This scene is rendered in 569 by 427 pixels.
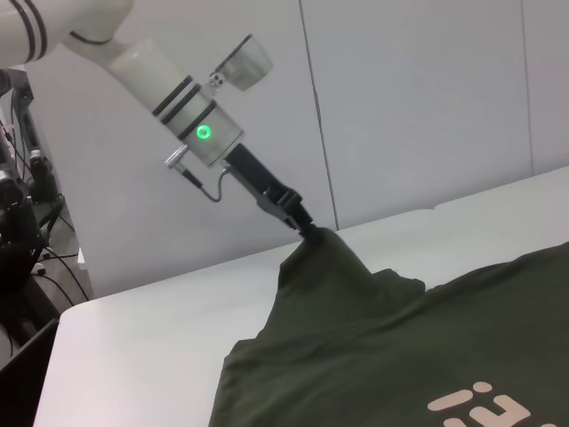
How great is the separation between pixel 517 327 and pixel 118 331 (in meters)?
0.458

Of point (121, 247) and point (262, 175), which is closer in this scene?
point (262, 175)

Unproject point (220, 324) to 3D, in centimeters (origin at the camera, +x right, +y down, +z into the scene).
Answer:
(-8.1, 12.9, 63.5)

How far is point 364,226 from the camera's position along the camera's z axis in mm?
888

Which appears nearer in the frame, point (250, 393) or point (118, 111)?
point (250, 393)

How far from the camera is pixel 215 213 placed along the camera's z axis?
849 mm

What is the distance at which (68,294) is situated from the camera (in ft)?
6.009

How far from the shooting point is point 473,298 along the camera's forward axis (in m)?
0.578

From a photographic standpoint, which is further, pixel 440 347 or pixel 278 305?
pixel 278 305

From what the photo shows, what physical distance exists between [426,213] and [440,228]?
8.5 cm

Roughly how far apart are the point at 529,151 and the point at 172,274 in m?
0.670

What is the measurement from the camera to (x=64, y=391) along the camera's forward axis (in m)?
0.555

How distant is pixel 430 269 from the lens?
0.674m

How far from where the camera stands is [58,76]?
2.447 feet

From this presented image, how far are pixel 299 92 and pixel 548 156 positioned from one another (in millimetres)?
499

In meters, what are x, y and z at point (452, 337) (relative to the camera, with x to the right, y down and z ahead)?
(0.152, 0.115, 0.508)

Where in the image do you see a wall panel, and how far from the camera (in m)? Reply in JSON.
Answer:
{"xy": [418, 99], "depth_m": 0.904}

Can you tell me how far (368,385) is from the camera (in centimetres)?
45.8
